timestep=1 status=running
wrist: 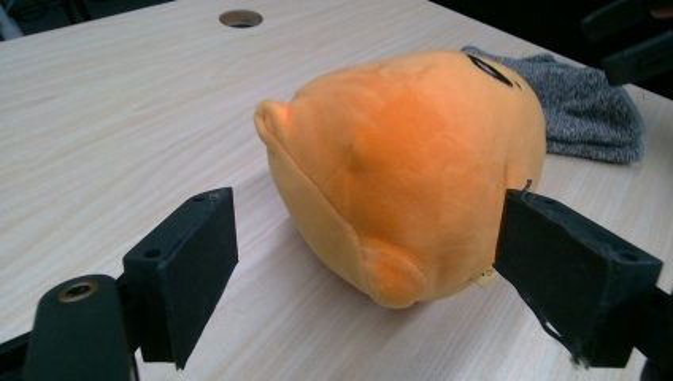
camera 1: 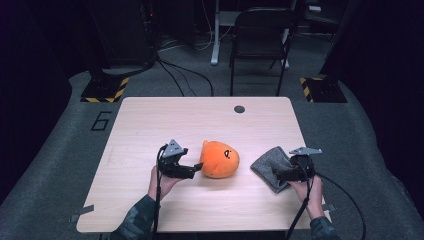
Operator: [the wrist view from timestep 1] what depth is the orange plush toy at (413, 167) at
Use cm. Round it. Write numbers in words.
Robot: eleven centimetres
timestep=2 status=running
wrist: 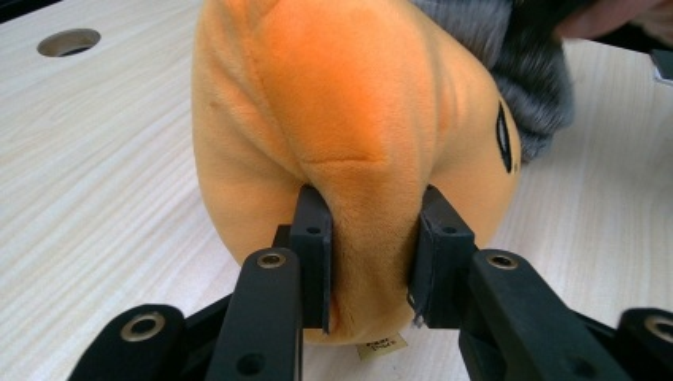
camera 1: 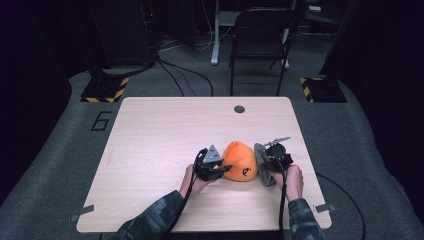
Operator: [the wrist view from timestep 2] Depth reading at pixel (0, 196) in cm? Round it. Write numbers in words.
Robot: nineteen centimetres
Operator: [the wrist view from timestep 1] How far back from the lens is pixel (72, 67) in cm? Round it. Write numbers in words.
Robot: thirty centimetres
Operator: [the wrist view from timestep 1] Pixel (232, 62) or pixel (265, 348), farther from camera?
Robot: pixel (232, 62)
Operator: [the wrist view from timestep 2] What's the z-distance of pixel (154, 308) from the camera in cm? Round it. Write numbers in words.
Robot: six centimetres
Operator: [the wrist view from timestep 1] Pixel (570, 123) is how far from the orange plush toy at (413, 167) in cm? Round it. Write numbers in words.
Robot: twenty-five centimetres
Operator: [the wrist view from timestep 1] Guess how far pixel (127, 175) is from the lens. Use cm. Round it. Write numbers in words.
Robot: twenty-three centimetres
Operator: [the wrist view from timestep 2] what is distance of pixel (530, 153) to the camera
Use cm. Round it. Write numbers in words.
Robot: twenty centimetres
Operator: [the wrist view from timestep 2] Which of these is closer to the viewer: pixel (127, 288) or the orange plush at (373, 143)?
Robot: the orange plush at (373, 143)
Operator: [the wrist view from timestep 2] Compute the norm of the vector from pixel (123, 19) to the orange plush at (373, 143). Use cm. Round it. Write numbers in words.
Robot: thirty-six centimetres
